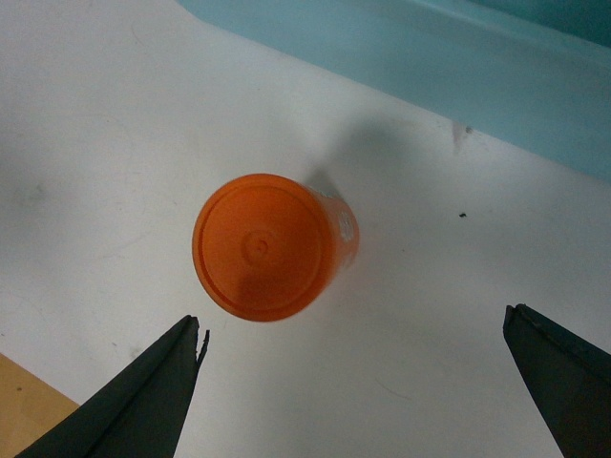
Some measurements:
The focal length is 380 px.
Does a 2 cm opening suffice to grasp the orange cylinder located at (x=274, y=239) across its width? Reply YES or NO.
NO
